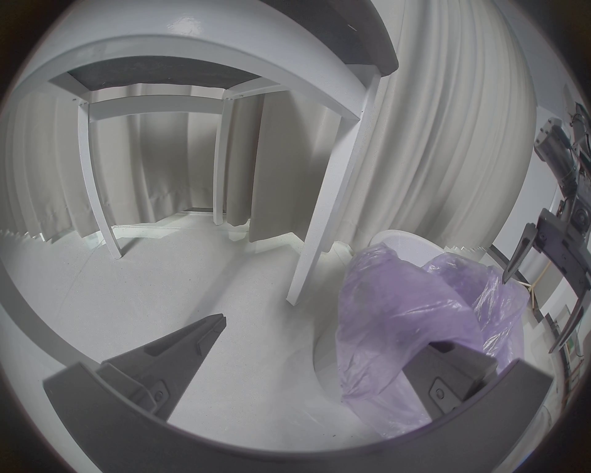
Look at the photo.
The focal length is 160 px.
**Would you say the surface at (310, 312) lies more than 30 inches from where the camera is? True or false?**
false

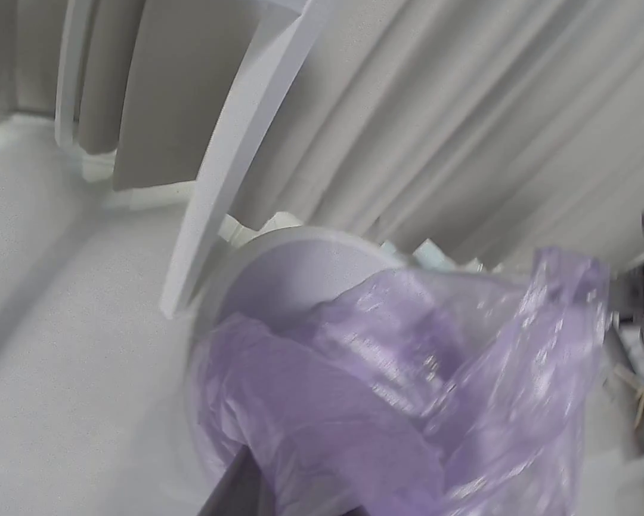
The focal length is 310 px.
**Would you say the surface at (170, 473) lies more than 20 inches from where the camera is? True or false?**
false

